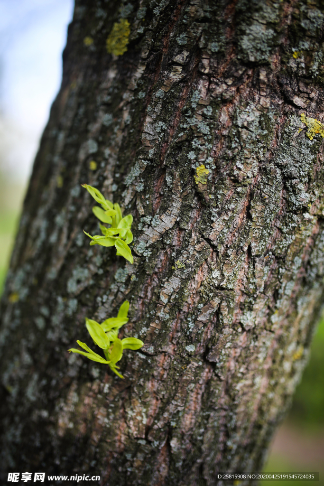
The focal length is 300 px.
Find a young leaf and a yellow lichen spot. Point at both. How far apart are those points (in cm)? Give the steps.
Young leaf: pixel (89, 356), depth ≈ 19.9 cm
Yellow lichen spot: pixel (118, 38), depth ≈ 22.3 cm
Difference in the image plane ≈ 22.6 cm
Depth difference = 22.3 - 19.9 = 2.4 cm
Distance = √(difference in the image plane² + depth difference²) = √(22.6² + 2.4²) = 22.7 cm
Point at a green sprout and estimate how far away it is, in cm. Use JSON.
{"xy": [116, 223], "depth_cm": 21.1}
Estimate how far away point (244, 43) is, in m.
0.18
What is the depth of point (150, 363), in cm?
21.1
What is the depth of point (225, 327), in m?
0.21
